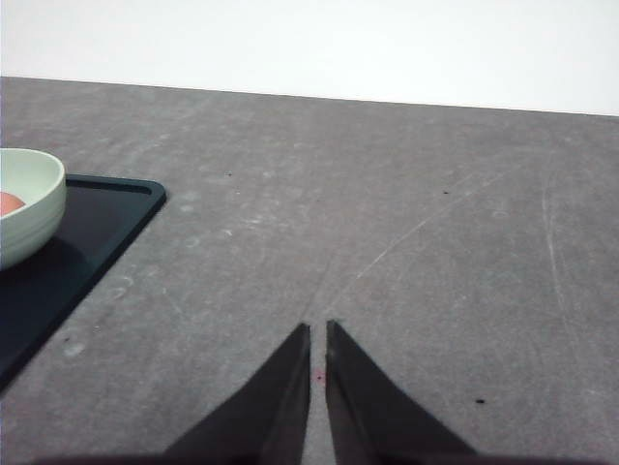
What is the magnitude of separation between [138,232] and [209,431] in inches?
12.86

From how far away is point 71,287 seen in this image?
0.299m

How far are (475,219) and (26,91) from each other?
2.274ft

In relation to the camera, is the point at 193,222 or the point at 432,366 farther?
the point at 193,222

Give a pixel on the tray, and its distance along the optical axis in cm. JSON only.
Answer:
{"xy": [93, 232], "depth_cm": 36.2}

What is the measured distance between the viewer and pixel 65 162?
47.9cm

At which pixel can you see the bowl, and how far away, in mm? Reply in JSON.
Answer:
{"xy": [30, 218], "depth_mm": 289}

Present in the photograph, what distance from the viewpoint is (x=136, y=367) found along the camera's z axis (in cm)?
25.6

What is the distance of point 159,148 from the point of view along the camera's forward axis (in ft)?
1.697

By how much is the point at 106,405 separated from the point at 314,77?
0.580 m

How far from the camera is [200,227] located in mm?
381

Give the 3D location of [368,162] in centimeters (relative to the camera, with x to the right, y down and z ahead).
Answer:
(5.8, -8.0, 50.6)

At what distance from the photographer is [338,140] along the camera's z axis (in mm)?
558

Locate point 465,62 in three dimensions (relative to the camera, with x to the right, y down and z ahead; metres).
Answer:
(0.221, -0.253, 0.658)

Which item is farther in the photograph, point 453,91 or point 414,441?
point 453,91

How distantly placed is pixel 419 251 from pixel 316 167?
177mm

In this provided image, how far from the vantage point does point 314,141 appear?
55.3 centimetres

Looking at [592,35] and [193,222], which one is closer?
[193,222]

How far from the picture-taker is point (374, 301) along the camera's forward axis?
1.012 feet
